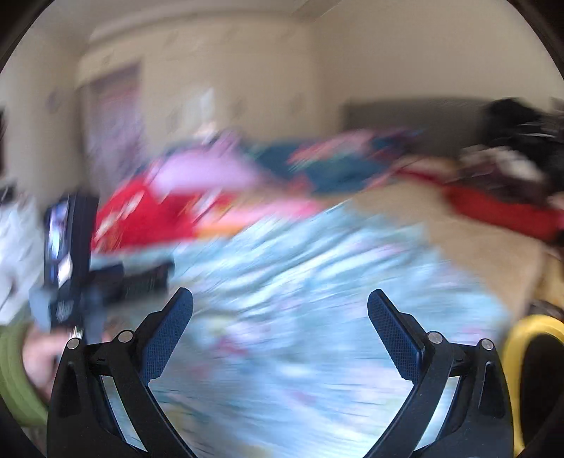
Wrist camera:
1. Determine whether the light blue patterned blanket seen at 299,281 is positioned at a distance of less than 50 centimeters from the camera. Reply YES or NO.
YES.
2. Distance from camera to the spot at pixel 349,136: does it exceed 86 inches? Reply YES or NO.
NO.
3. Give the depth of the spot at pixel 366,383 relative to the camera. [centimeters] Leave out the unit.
18.2
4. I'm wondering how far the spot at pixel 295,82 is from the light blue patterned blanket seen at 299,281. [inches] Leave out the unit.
119.2
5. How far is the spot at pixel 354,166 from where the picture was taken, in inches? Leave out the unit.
36.8
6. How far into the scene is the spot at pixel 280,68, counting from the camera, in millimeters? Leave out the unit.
2338
